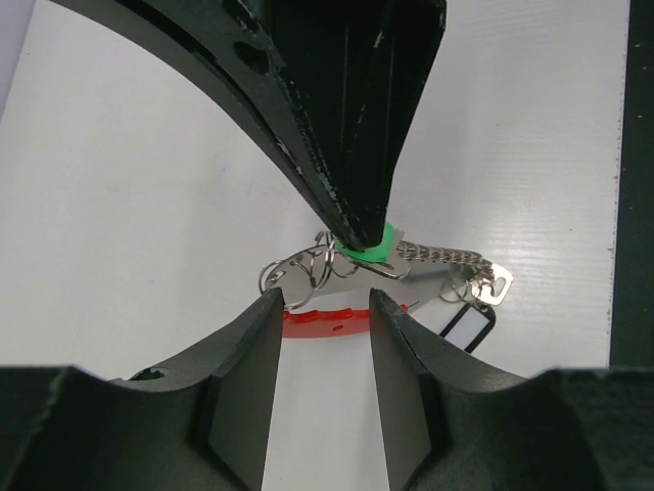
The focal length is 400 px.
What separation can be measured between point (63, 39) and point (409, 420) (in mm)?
633

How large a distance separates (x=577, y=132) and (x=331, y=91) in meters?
0.220

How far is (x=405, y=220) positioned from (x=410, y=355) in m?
0.207

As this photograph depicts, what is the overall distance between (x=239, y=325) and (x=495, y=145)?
23.3 cm

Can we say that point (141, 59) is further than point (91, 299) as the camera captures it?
Yes

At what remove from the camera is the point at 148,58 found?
0.433 meters

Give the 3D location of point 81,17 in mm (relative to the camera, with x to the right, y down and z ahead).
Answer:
(-314, -296, 502)

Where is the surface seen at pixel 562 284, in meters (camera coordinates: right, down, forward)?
(0.141, 0.020, 0.241)

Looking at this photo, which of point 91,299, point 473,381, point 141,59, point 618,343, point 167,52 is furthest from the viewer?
point 141,59

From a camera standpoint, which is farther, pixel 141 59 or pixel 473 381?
pixel 141 59

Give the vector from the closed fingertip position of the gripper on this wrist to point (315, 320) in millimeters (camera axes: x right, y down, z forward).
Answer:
(-6, 19, 63)

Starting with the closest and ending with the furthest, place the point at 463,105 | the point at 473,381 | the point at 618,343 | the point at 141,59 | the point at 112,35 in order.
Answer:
the point at 473,381 → the point at 618,343 → the point at 463,105 → the point at 141,59 → the point at 112,35

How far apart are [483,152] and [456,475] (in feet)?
0.825

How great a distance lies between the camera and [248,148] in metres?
0.354

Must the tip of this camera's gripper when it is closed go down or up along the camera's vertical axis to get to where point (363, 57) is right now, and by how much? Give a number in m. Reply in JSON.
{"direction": "up", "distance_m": 0.070}

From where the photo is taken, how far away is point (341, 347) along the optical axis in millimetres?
286

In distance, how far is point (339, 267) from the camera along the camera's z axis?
0.165 m

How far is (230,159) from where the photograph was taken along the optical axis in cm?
36.0

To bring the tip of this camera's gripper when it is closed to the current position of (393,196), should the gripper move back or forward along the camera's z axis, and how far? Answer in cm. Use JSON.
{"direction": "forward", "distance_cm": 14.4}

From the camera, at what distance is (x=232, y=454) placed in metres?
0.077

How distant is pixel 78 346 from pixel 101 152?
0.673 ft

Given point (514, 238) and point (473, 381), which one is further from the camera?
point (514, 238)

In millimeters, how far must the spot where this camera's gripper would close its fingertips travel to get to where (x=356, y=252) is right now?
21

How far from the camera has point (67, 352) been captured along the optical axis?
39.3cm

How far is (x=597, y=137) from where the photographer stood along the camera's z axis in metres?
0.249

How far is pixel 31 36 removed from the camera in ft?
1.770

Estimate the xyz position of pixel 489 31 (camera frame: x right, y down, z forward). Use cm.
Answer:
(11.7, -16.0, 28.9)
